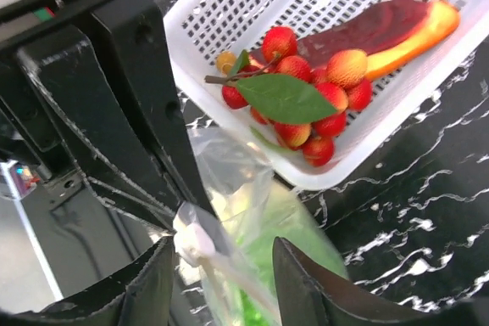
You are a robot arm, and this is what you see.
> Is the white basket at pixel <205, 23> still farther away than 70 cm along the line the tool tip is pointing? True or false?
false
> left or right to line up w/ the white basket at pixel <205, 23>?
left
